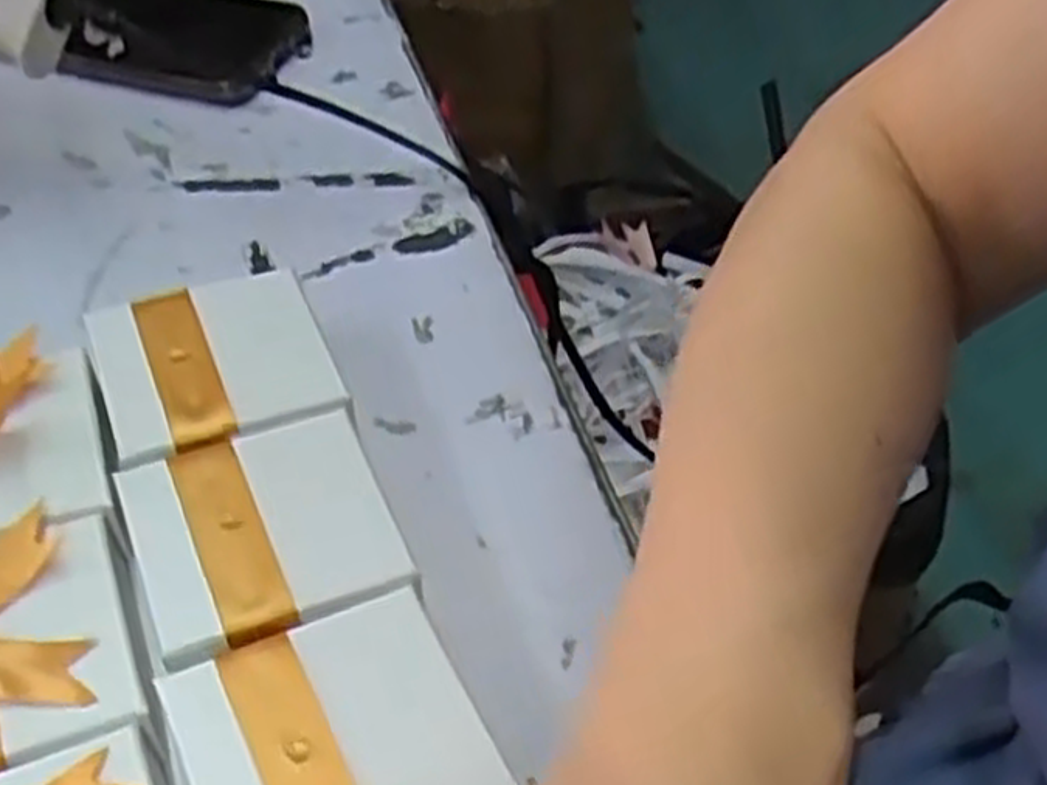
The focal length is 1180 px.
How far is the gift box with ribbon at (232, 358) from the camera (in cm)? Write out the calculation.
Endpoints: (100, 392), (319, 330)
Physical size ~ 7.2 cm
Size in the image = sqrt((319 - 100)**2 + (392 - 330)**2) = 228 px
Depth = focal length * physical size / size in the image = 1180 * 7.2 / 228 = 37.3 cm
